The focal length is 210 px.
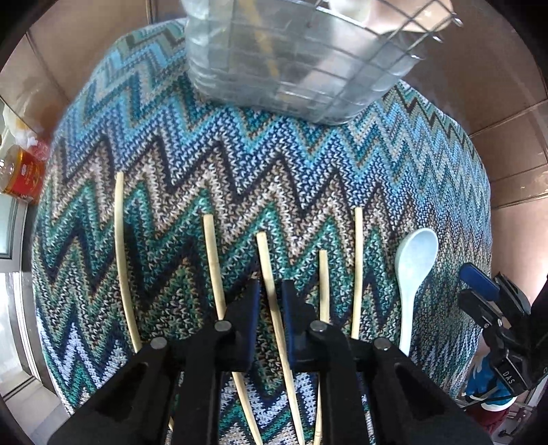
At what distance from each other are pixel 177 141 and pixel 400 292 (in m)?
0.200

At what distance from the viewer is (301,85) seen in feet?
0.347

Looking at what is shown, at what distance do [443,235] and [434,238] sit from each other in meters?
0.069

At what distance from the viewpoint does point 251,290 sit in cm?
10.6

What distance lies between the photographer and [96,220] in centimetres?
9.7

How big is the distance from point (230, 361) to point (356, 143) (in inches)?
6.71

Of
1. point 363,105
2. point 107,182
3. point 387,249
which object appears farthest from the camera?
point 387,249

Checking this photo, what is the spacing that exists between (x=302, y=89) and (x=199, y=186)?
88 millimetres

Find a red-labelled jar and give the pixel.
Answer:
(21, 175)

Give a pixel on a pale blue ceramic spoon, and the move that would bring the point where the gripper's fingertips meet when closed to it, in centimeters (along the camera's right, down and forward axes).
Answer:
(413, 270), offset (11.5, -0.2, 1.0)

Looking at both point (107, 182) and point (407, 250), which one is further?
point (407, 250)

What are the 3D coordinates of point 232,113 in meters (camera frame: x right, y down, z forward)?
(-0.027, -0.081, 0.129)

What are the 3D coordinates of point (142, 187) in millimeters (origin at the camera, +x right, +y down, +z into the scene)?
(-78, -26, 109)

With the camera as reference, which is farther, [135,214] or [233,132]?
[233,132]

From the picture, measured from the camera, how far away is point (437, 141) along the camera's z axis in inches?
7.53

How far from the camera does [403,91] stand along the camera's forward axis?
7.38 inches

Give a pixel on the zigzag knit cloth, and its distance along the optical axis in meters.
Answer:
[240, 164], 0.126 meters

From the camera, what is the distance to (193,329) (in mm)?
109

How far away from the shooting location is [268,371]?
0.116 metres

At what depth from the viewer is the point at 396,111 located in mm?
177
